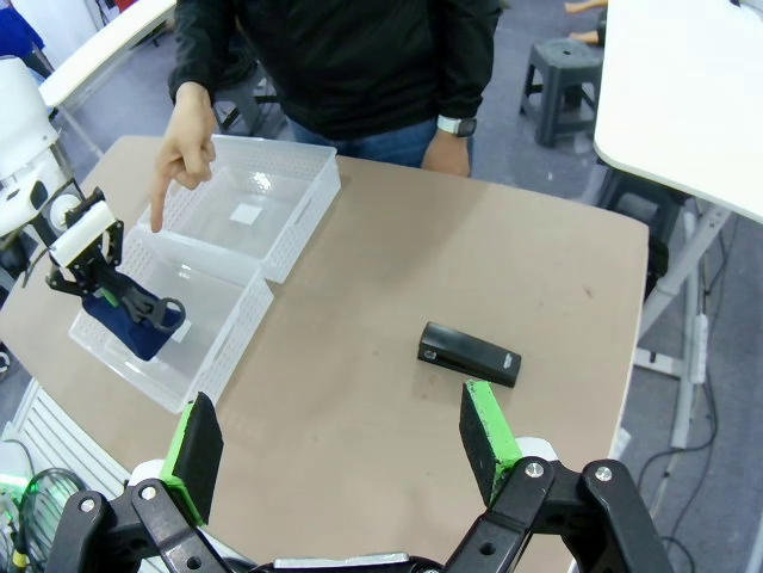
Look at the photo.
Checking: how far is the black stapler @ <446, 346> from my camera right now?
About 457 mm
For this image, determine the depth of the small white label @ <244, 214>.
About 681 mm
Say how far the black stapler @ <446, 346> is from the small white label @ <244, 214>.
About 414 mm
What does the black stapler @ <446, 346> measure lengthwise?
About 110 mm
